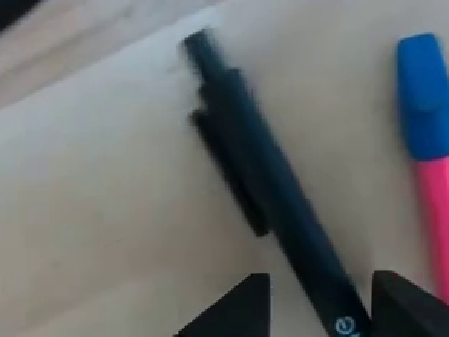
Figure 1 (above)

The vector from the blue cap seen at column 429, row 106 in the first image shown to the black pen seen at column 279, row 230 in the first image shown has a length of 4.1cm.
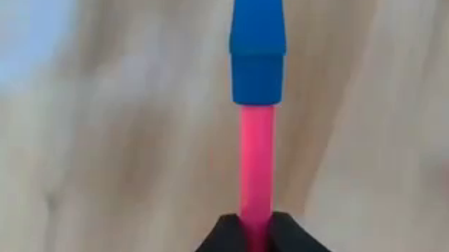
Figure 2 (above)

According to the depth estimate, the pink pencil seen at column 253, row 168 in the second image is 9.4cm from the camera.
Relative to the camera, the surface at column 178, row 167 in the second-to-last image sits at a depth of 11.0cm.
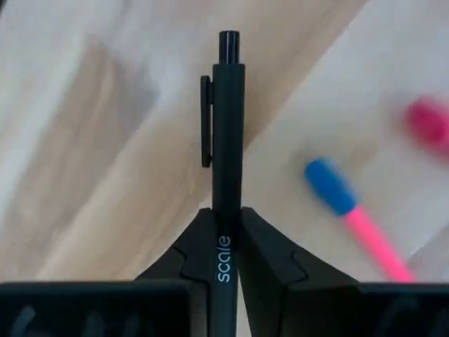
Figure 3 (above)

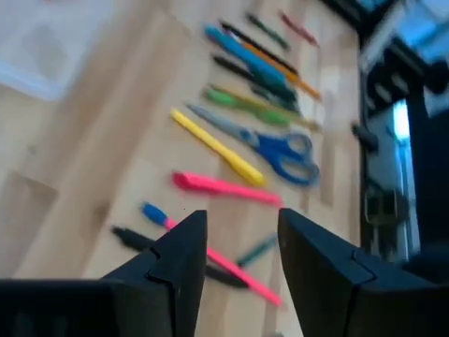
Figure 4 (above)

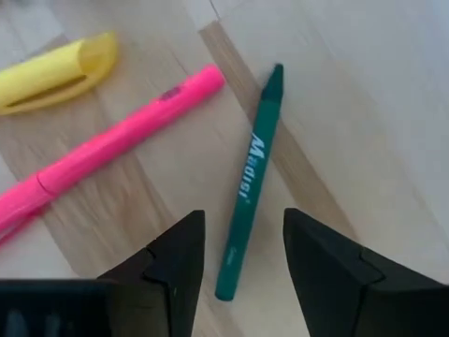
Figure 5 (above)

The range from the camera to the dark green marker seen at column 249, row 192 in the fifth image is 11.1cm.
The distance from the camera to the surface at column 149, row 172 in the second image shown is 14.7cm.
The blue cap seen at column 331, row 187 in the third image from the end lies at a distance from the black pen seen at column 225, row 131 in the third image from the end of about 6.0cm.
